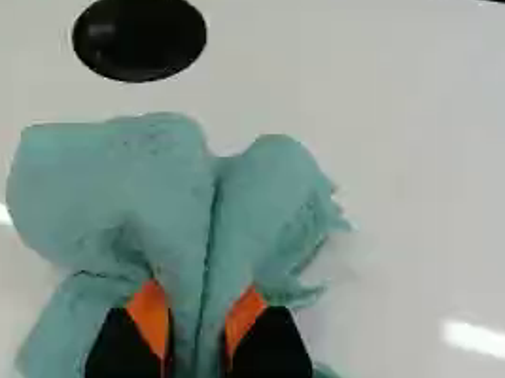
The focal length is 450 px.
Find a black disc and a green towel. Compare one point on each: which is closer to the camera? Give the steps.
Black disc: at (135, 36), depth ≈ 28.6 cm
Green towel: at (173, 229), depth ≈ 15.2 cm
Compare the depths: 15.2 < 28.6
Closer to the camera: green towel
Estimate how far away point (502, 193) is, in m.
0.236
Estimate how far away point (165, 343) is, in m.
0.130
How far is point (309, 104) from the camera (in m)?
0.260
